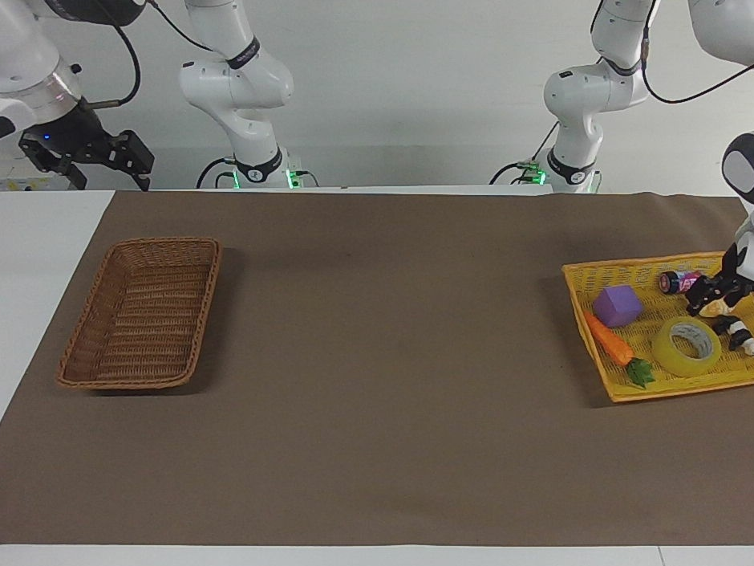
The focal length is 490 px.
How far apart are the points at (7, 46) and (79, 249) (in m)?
0.746
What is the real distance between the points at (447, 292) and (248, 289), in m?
0.431
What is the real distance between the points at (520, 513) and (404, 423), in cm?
24.5
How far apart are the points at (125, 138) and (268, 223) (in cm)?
54.4
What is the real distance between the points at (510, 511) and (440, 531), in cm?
12.1
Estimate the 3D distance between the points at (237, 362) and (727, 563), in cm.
90.9
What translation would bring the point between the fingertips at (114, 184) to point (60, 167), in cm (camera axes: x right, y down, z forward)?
-4.0, -1.1, -5.5
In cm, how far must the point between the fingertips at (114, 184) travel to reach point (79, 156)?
7.7
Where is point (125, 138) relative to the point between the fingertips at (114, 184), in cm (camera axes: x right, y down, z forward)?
6.8, -4.0, -8.9
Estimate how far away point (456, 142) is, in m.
1.892
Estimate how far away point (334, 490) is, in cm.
82.8
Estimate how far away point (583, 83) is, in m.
1.094
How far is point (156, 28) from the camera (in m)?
1.493
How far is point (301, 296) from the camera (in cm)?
105.7
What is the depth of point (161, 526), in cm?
79.2
